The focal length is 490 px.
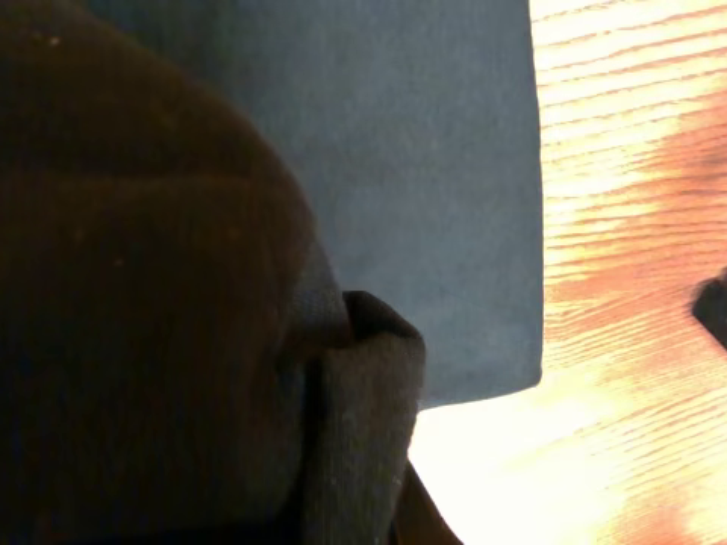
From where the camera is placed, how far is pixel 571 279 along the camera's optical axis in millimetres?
270

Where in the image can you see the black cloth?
(85, 273)

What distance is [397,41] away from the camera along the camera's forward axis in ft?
0.639

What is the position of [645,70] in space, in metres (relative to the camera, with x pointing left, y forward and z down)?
(-0.133, 0.235, -0.095)

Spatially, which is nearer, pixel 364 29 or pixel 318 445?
pixel 318 445

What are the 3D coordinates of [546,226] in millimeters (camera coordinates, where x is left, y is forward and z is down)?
(-92, 251, -23)

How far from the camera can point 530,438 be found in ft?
1.014

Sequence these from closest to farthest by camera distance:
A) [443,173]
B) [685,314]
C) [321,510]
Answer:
[321,510]
[443,173]
[685,314]

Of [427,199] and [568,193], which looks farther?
[568,193]

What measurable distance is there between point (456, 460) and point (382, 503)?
25.3cm

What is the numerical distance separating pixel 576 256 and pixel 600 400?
110 millimetres

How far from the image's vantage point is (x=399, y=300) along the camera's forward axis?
0.241 metres

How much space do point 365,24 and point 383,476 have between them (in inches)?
6.80

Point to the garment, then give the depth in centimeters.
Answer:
(433, 180), 22.2 centimeters

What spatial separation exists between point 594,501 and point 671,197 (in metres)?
0.224

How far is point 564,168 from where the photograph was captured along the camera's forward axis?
24.1 cm

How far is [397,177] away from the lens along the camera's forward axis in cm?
21.6

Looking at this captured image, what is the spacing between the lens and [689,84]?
246mm

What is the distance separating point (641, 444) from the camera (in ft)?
1.143
